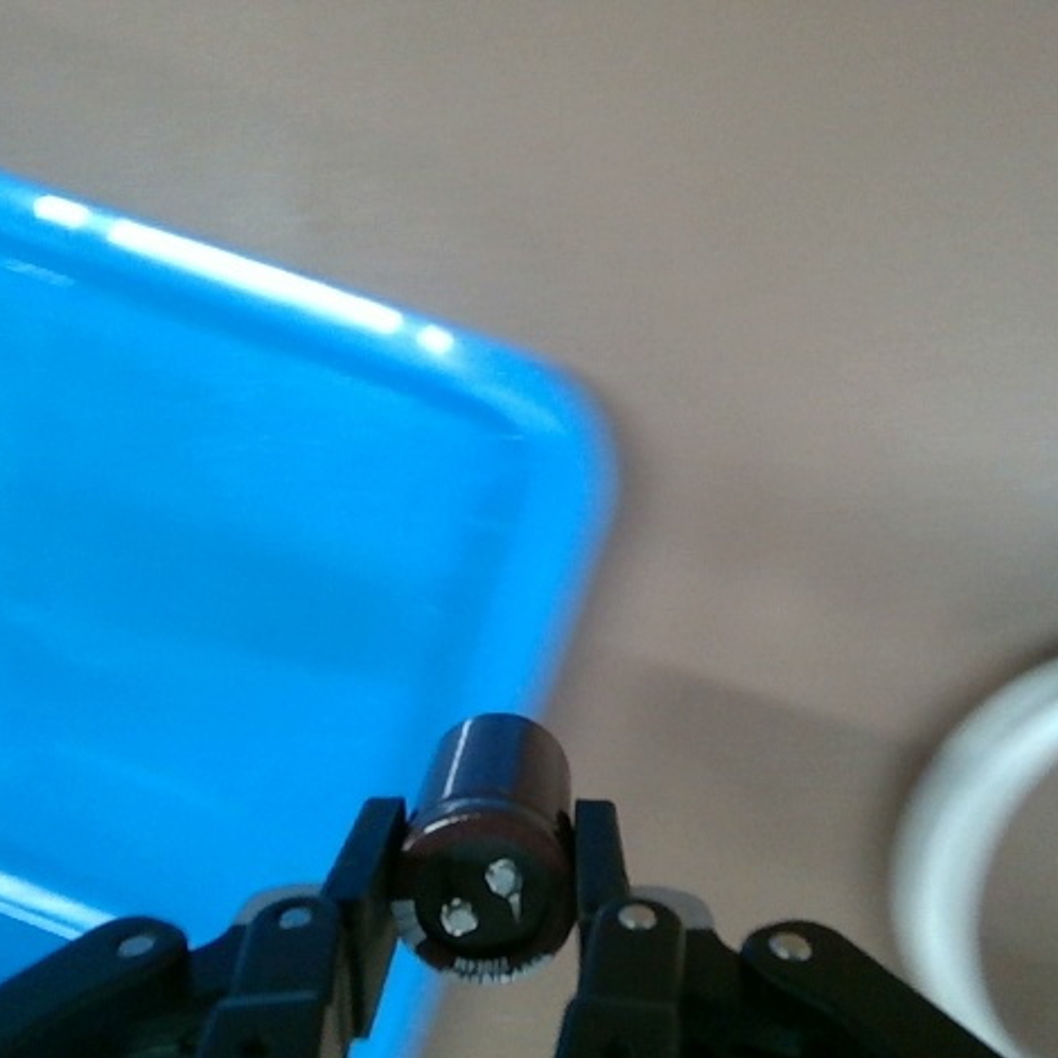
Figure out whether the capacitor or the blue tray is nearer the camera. the capacitor
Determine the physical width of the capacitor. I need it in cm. approx. 2.7 cm
